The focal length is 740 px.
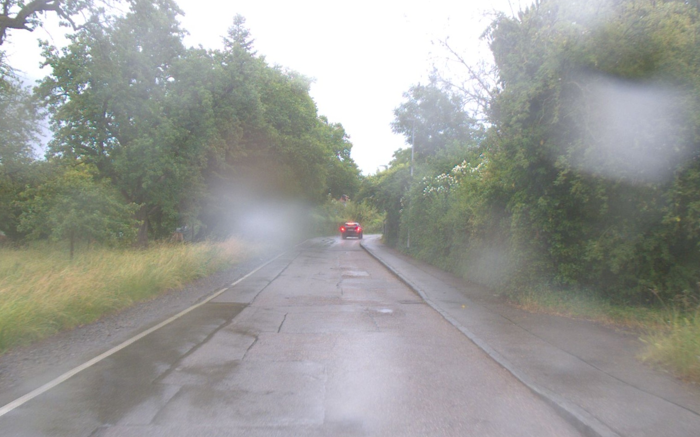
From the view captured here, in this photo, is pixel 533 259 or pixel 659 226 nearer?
pixel 659 226

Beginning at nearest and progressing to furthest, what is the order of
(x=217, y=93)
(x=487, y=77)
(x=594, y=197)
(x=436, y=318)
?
(x=436, y=318) → (x=594, y=197) → (x=487, y=77) → (x=217, y=93)

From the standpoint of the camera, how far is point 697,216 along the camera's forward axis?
1205 cm

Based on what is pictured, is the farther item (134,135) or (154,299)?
(134,135)

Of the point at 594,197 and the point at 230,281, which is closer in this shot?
the point at 594,197

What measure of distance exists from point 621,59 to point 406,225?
81.4ft

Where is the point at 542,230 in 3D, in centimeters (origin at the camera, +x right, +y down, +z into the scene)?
(381, 22, 1468)

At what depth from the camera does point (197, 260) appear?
2119 centimetres

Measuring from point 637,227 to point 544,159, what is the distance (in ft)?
6.80

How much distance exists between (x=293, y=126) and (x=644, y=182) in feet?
102

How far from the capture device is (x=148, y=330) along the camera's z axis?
11186mm

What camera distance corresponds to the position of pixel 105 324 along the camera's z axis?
1220 cm

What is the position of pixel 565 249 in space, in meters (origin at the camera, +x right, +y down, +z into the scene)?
(4.23, 0.58, 14.52)

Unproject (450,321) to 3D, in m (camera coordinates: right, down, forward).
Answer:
(1.65, 1.61, 12.17)

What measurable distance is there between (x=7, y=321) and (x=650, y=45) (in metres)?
11.3

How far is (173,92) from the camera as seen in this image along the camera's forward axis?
27.5m

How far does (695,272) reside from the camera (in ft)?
43.5

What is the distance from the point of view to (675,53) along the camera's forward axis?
1397cm

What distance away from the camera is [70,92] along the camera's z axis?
30.3m

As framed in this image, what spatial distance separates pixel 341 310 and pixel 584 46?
605cm

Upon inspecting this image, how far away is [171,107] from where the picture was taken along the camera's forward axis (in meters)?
28.2

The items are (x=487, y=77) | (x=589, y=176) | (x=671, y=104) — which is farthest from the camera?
(x=487, y=77)

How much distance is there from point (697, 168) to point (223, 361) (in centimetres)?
823
